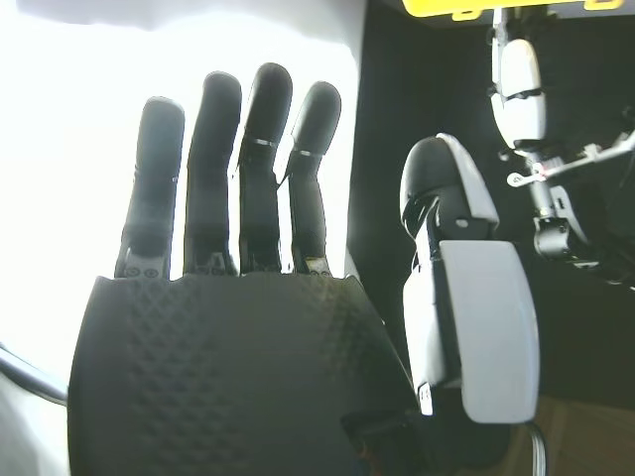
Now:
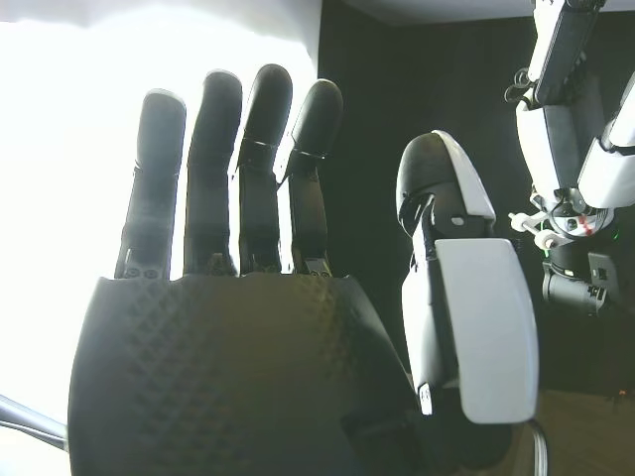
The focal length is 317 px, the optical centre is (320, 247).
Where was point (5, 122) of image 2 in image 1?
[75, 117]
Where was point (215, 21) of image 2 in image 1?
[265, 22]
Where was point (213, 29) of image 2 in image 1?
[263, 30]
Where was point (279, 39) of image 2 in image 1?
[324, 40]
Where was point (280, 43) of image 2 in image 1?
[324, 44]
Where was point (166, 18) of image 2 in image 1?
[220, 20]
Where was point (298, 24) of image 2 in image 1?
[341, 25]
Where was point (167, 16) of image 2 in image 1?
[221, 18]
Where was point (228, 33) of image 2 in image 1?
[276, 34]
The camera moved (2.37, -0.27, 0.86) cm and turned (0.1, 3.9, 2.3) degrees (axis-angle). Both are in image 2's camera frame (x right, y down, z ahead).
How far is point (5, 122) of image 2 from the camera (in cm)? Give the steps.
In image 1: (75, 117)
Lens distortion: too large to triangulate
Depth by eye ≈ 27.3 cm
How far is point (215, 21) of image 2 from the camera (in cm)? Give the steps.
In image 1: (265, 22)
Lens distortion: too large to triangulate
Depth by eye ≈ 41.2 cm
